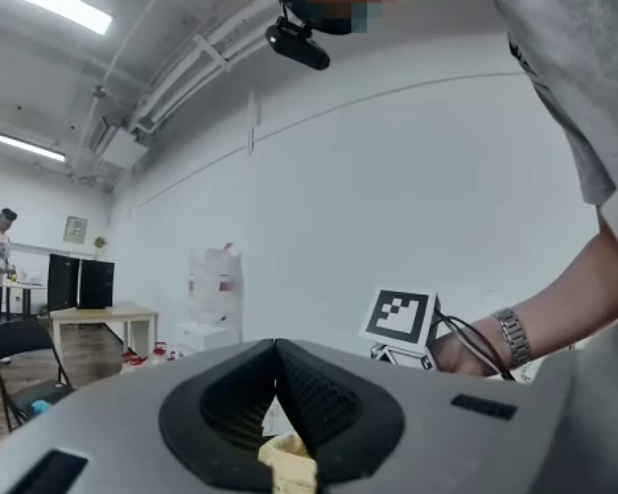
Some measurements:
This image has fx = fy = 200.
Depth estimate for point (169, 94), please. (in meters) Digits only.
1.33

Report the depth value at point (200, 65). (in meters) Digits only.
1.13

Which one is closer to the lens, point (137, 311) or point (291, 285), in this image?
point (291, 285)

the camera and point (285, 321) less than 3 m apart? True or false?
true

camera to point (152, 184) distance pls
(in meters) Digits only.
2.06

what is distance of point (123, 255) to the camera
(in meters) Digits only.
2.26

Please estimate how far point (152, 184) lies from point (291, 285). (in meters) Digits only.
2.43

